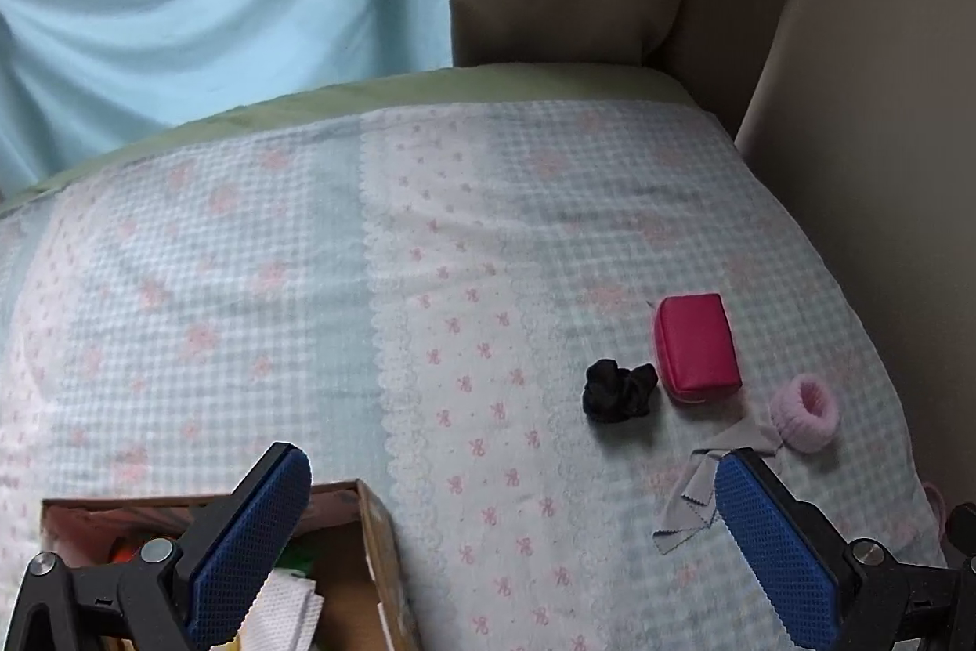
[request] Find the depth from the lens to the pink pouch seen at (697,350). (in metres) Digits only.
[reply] 0.416
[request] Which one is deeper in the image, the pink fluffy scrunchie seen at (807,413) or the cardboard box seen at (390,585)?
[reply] pink fluffy scrunchie
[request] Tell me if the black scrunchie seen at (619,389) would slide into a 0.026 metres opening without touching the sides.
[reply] Nope.
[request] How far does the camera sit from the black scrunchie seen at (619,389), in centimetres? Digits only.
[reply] 39.5
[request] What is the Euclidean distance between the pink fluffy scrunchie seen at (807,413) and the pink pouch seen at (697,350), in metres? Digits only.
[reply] 0.123
